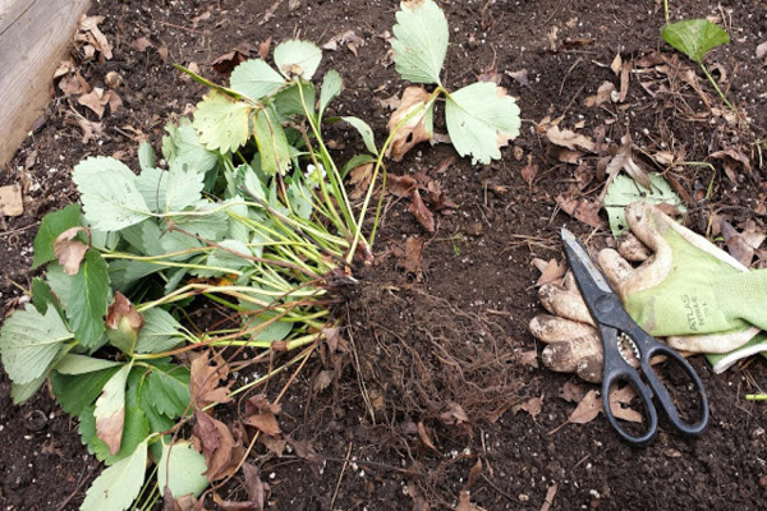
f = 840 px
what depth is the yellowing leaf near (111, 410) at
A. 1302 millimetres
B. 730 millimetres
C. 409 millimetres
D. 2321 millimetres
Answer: B. 730 millimetres
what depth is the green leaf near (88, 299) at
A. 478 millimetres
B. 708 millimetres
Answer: B. 708 millimetres
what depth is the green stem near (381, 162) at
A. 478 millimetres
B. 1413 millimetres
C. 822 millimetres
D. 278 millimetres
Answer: C. 822 millimetres
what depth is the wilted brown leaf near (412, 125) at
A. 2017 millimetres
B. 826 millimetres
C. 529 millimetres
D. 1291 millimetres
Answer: B. 826 millimetres
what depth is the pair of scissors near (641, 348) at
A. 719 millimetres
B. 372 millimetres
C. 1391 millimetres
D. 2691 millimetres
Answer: A. 719 millimetres
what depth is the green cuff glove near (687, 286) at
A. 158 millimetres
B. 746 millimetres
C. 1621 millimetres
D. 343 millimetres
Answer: B. 746 millimetres
